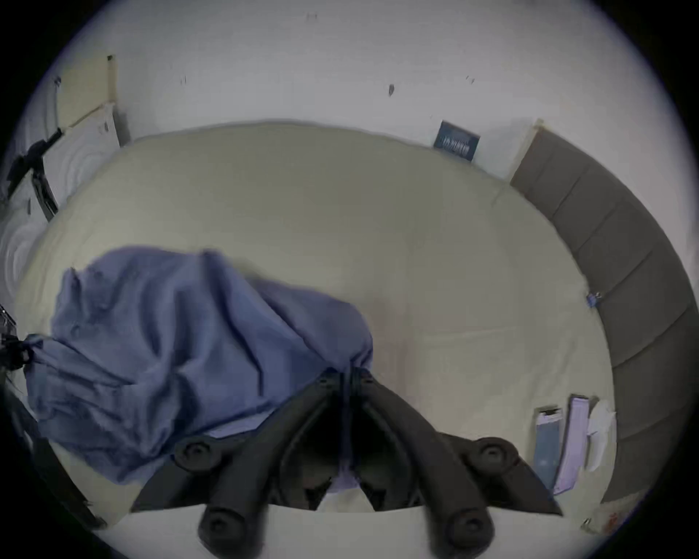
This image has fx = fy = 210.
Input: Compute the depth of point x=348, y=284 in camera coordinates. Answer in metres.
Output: 0.264m.
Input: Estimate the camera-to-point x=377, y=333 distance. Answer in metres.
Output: 0.228m.
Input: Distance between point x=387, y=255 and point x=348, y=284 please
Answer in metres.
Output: 0.085m.
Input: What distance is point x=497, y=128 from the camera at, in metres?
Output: 0.550m.
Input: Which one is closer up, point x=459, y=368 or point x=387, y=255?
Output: Point x=459, y=368.
